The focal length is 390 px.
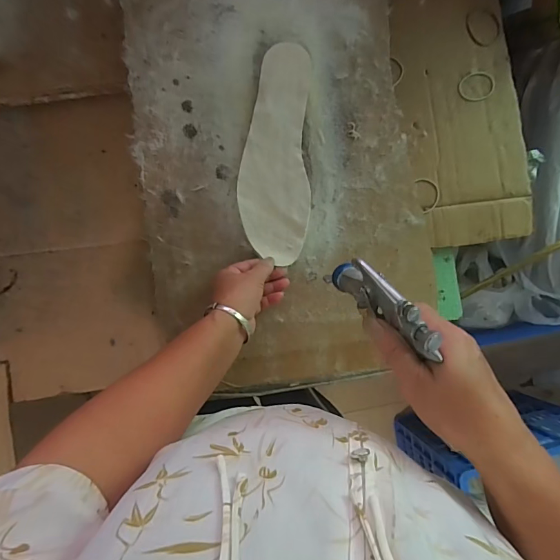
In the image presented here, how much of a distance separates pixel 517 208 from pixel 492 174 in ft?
0.203

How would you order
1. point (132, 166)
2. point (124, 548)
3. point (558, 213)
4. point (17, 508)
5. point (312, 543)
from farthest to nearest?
point (558, 213), point (132, 166), point (17, 508), point (312, 543), point (124, 548)

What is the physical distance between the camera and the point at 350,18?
1.728 ft

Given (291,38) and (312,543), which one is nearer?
(312,543)

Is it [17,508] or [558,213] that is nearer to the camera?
[17,508]

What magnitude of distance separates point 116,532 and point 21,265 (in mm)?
425

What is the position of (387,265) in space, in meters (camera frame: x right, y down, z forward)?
(0.149, -0.021, 0.546)

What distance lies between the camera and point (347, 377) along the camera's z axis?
21.58 inches

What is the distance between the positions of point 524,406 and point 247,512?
1276 mm

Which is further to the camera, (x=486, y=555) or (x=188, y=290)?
(x=188, y=290)

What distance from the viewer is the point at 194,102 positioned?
0.511 m

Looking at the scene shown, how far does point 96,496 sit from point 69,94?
1.558ft

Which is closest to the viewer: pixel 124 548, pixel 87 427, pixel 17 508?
pixel 124 548

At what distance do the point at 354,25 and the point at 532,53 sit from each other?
1.365 feet

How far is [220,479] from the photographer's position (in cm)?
23.6

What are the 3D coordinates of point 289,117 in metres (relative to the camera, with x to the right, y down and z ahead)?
(0.012, -0.212, 0.512)

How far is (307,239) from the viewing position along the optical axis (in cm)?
53.2

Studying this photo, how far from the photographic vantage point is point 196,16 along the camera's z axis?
506mm

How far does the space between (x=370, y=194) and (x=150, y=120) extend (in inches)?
11.98

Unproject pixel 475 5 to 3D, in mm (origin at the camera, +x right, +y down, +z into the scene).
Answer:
(288, -404, 579)

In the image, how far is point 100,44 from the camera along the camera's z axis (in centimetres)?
51.4

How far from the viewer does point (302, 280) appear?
0.536 metres

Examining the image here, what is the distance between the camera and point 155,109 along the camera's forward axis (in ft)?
1.656
